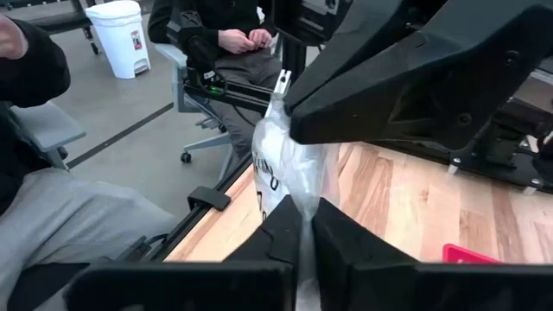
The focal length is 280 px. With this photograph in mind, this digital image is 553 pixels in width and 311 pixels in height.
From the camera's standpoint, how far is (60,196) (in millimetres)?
676

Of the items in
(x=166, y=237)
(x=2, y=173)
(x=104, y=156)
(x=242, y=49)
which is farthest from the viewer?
(x=104, y=156)

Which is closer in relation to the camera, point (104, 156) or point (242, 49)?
point (242, 49)

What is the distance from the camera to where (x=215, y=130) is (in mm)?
1986

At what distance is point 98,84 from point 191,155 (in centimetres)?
150.3

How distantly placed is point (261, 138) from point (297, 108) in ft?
0.137

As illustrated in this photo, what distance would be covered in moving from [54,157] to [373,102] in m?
0.912

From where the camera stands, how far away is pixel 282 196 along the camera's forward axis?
107 millimetres

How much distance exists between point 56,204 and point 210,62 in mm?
497

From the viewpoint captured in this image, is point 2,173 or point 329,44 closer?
point 329,44

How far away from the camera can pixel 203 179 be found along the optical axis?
1.628 m

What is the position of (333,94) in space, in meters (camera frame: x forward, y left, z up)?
(0.079, -0.016, 0.018)

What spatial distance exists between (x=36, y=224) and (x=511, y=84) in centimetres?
83.1

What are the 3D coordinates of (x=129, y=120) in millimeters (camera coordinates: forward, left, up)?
(2096, 1112, 271)

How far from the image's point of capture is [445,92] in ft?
0.328

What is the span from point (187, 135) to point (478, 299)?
2036 millimetres

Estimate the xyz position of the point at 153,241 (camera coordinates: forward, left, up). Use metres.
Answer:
(0.333, 0.148, -0.101)

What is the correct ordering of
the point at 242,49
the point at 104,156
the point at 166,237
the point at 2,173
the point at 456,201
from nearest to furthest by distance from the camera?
1. the point at 166,237
2. the point at 456,201
3. the point at 2,173
4. the point at 242,49
5. the point at 104,156

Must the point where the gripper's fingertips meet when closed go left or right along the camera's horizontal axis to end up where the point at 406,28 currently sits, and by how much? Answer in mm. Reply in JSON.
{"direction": "right", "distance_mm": 36}

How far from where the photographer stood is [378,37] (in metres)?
0.092

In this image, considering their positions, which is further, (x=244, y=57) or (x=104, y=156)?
(x=104, y=156)

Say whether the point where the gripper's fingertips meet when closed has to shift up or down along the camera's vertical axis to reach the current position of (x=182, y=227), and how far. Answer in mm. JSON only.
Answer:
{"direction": "down", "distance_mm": 77}

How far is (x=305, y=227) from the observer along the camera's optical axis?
9.0 centimetres

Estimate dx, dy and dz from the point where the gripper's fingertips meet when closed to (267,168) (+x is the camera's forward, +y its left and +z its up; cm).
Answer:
(0.5, 1.4, 1.4)

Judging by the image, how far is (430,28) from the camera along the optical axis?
87 millimetres

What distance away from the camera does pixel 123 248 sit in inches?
27.27

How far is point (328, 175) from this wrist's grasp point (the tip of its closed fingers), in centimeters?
1.5
